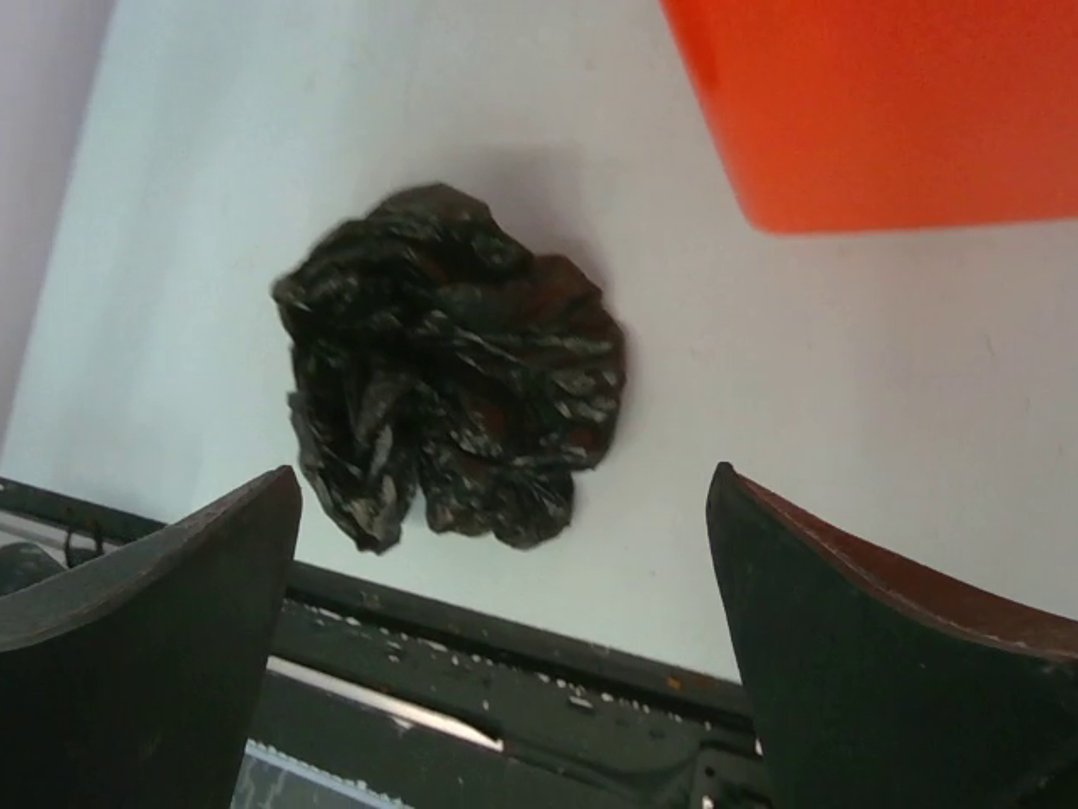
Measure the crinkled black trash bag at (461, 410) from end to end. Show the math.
Real size: about 23.6 cm
Edges: (428, 185), (480, 532)
Apparent size = sqrt((480 - 428)^2 + (532 - 185)^2) = 351 px
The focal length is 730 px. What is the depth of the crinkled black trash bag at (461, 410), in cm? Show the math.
Distance from the camera = focal length * real size / apparent size = 730 * 23.6 / 351 = 49.1 cm
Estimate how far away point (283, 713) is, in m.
0.587
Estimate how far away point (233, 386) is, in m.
0.669
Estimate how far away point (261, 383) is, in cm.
65.5
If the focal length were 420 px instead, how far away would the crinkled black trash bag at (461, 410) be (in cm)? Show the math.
Distance from the camera = focal length * real size / apparent size = 420 * 23.6 / 351 = 28.2 cm
